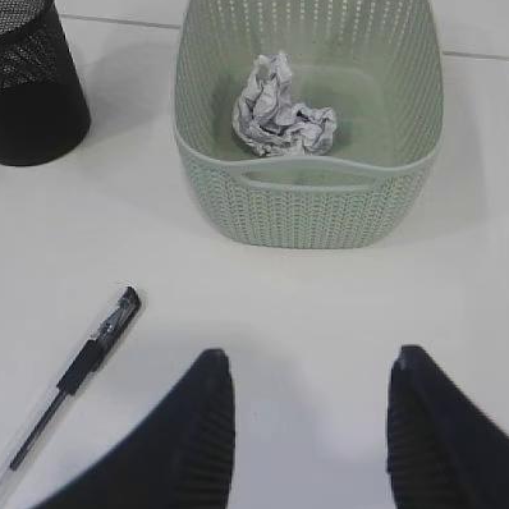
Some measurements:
Question: What horizontal-and-vertical displacement aligns the gripper with the basket seen at (356, 31)?
Answer: 4.4cm right, 1.5cm up

Question: Find the depth of the basket seen at (356, 31).
Answer: 48.2cm

